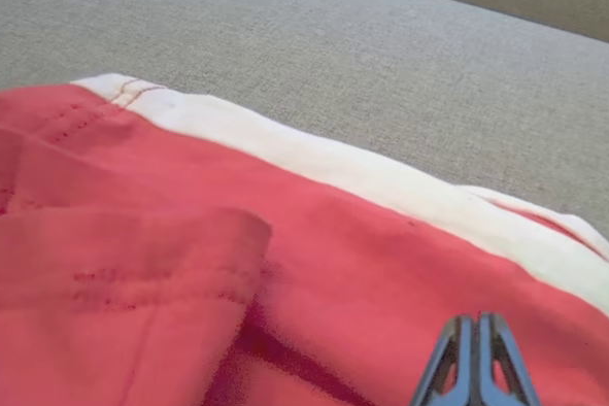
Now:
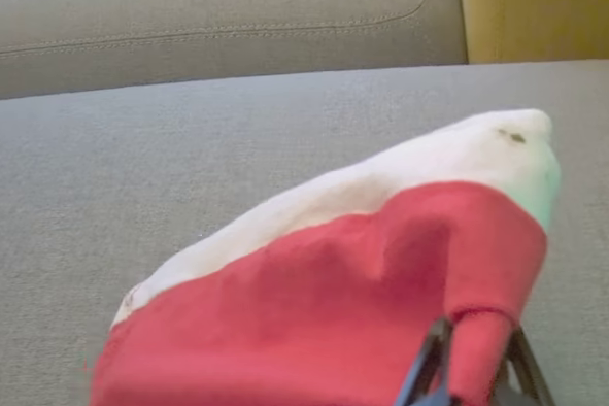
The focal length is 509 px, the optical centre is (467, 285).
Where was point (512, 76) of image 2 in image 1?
out of view
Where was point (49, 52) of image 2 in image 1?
out of view
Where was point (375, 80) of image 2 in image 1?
out of view
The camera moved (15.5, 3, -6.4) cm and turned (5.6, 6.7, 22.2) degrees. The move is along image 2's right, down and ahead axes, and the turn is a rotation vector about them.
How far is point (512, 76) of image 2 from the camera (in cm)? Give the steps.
Match in image 1: out of view, so can't triangulate
Depth by eye ≈ 32.6 cm
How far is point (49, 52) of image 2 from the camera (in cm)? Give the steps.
Match in image 1: out of view, so can't triangulate
Depth by eye ≈ 47.2 cm
